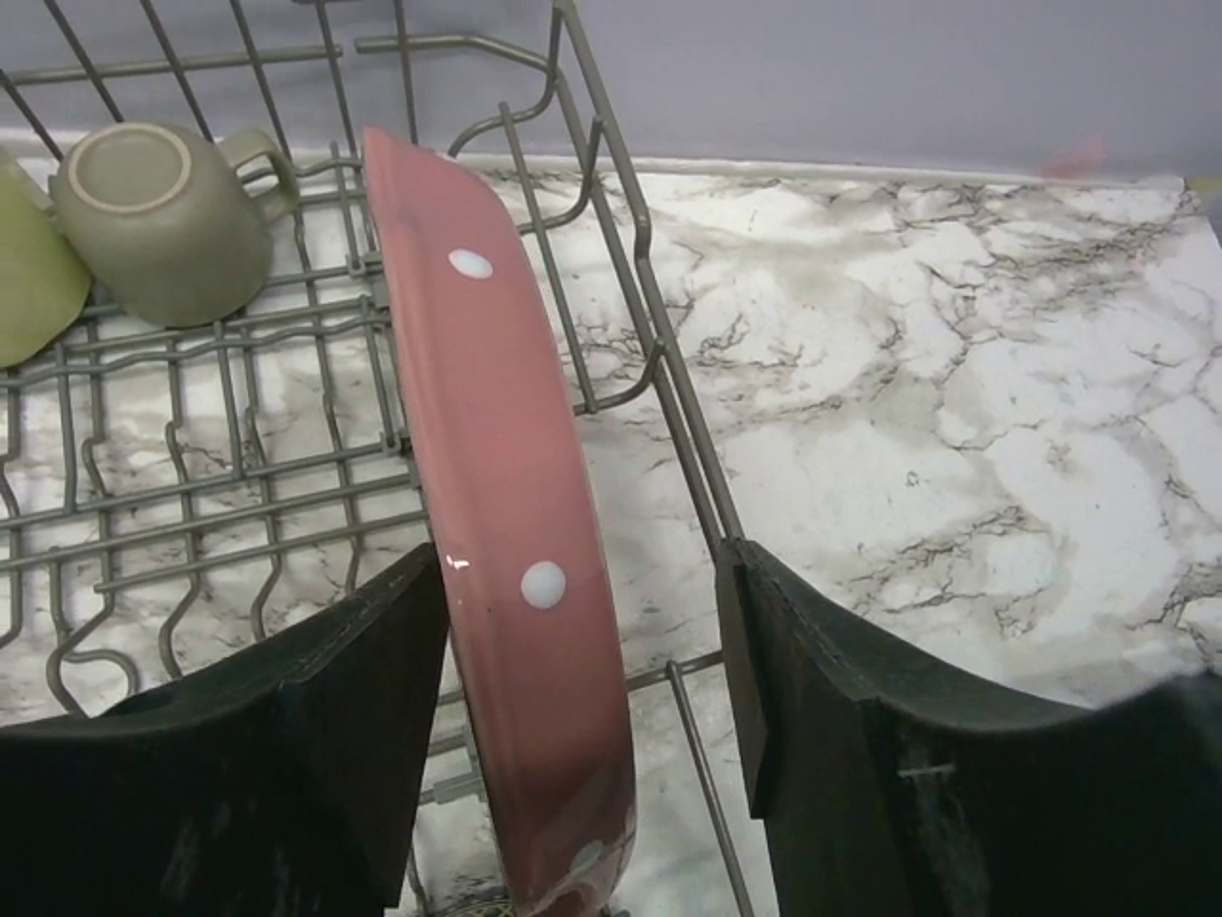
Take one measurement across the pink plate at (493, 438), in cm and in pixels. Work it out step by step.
Real size ≈ 2.5 cm
Opposite edges: (434, 531), (591, 498)
Apparent size = √((591 − 434)² + (531 − 498)²) = 160 px
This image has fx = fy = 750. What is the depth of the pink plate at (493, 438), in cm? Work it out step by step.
Depth = focal length × real size ÷ apparent size = 750 × 2.5 ÷ 160 = 11.7 cm
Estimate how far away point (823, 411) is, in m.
0.343
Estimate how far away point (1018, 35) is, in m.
0.339
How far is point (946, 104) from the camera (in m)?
0.374
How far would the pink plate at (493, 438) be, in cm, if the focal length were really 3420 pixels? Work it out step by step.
Depth = focal length × real size ÷ apparent size = 3420 × 2.5 ÷ 160 = 53.4 cm
